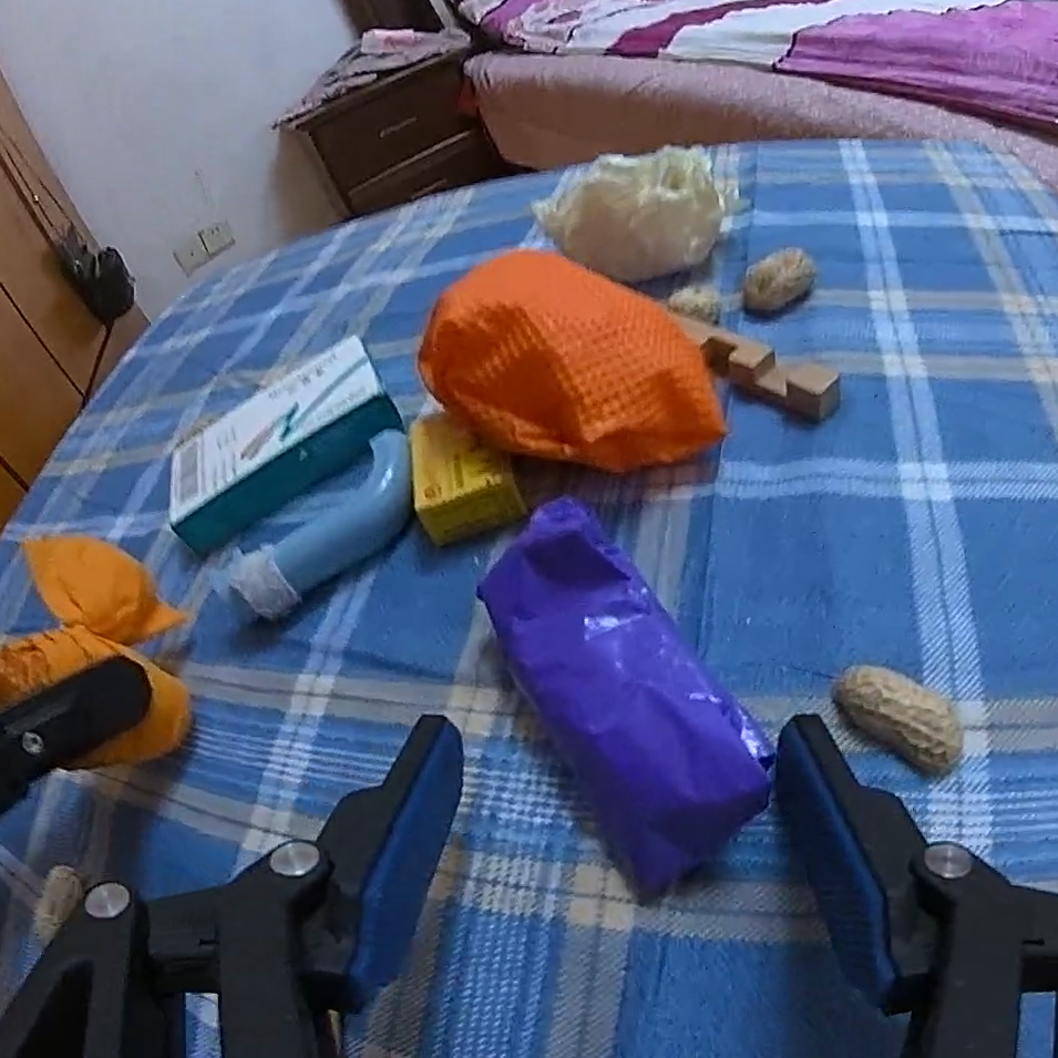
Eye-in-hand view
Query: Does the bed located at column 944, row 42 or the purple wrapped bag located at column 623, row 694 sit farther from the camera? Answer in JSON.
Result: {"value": "bed"}
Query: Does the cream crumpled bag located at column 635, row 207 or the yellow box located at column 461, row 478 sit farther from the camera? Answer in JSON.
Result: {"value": "cream crumpled bag"}
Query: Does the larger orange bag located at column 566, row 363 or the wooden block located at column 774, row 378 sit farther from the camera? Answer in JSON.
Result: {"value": "wooden block"}
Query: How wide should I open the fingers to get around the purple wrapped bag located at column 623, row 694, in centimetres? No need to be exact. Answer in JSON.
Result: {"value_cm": 3}
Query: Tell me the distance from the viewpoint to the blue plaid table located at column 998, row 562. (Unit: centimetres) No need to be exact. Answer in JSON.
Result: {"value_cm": 14}
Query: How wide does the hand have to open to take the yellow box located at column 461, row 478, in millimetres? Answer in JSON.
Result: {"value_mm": 27}
